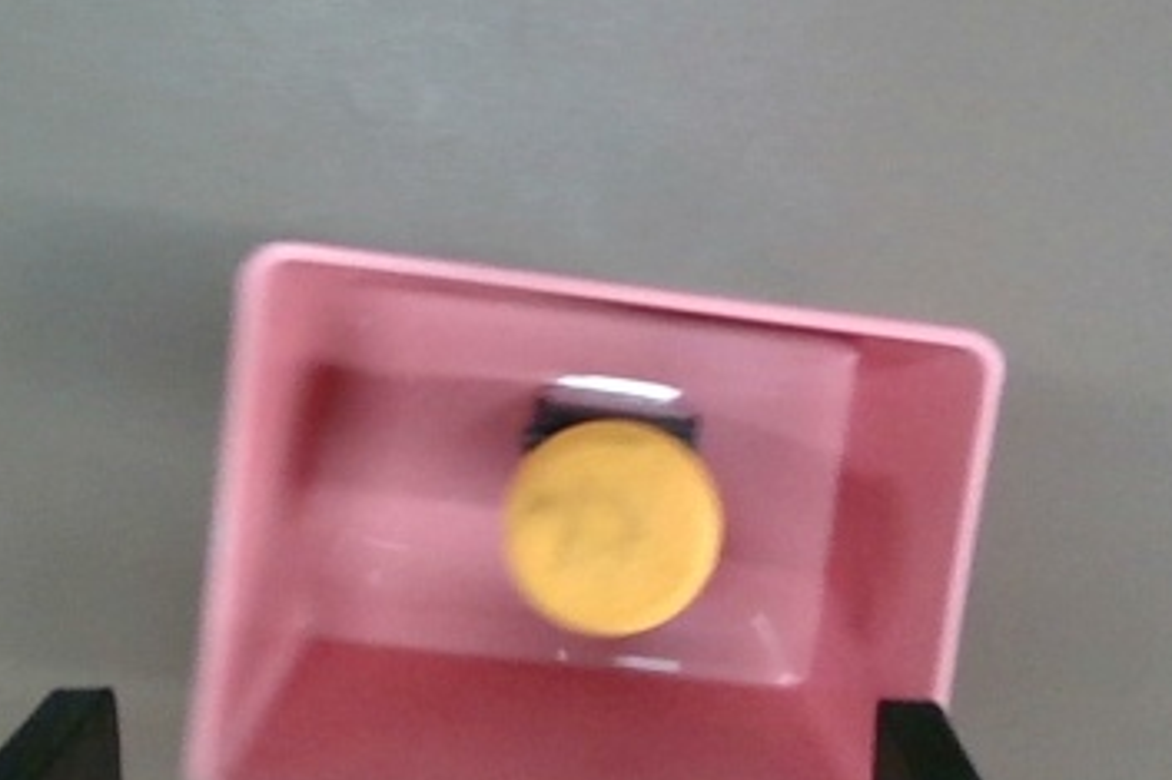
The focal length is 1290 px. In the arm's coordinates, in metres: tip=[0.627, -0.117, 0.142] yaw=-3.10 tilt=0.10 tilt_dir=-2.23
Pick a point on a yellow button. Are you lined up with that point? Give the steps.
Yellow button: pixel (612, 522)
Going straight down, the gripper lands at: (505, 581)
Gap right in the picture ≈ 0.019 m
Gap up in the picture ≈ 0.010 m
Picture right, in the arm's axes = (cos(yaw), sin(yaw)) = (cos(-3.10), sin(-3.10)) = (-0.999, -0.042)
Picture up, in the arm's axes = (-sin(yaw), cos(yaw)) = (0.042, -0.999)
Move = gap right × picture right + gap up × picture up = 0.019 × (-0.999, -0.042) + 0.010 × (0.042, -0.999) = (-0.019, -0.011) m
New position = tip + move = (0.627, -0.117) + (-0.019, -0.011) = (0.608, -0.128) m
Length of the move = √((-0.019)² + (-0.011)²) = 0.022 m
Lined up (within 0.02 m)? 0.022 ≥ 0.02, so no
